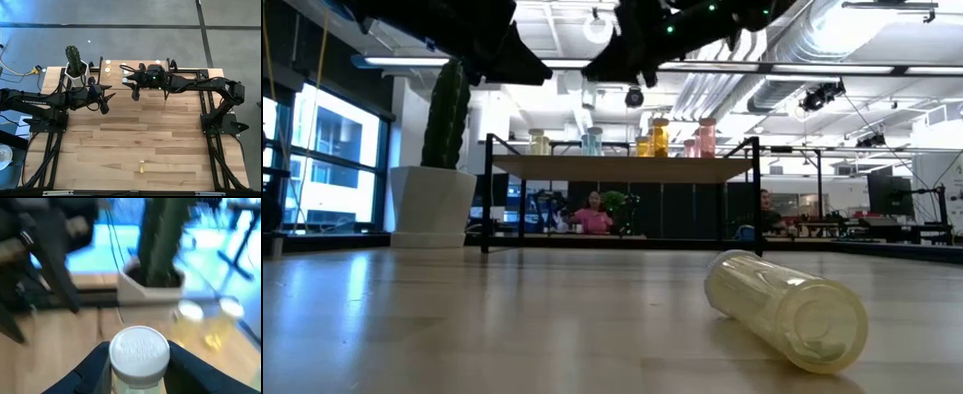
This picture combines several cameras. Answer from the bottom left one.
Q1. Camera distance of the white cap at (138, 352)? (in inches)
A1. 3.6 inches

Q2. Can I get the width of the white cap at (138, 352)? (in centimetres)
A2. 2.5 centimetres

